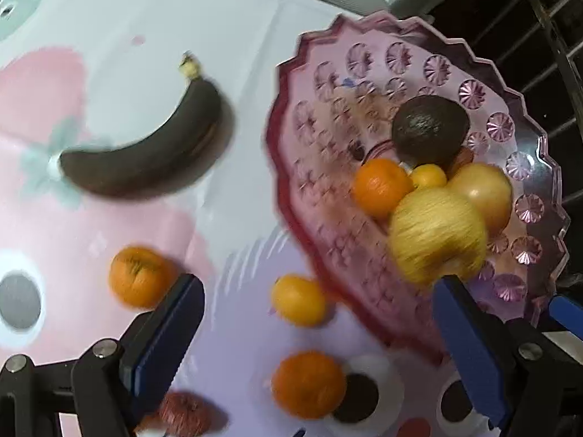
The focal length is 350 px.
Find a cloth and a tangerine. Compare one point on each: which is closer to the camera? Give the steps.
Cloth: pixel (37, 235), depth: about 17.9 cm
Tangerine: pixel (382, 188), depth: about 23.6 cm
Compare the depths: 17.9 < 23.6
Answer: cloth
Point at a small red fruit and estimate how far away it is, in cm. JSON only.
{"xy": [185, 414], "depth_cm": 15.5}
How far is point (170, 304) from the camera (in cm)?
9.0
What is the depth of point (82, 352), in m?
0.165
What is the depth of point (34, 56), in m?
0.217
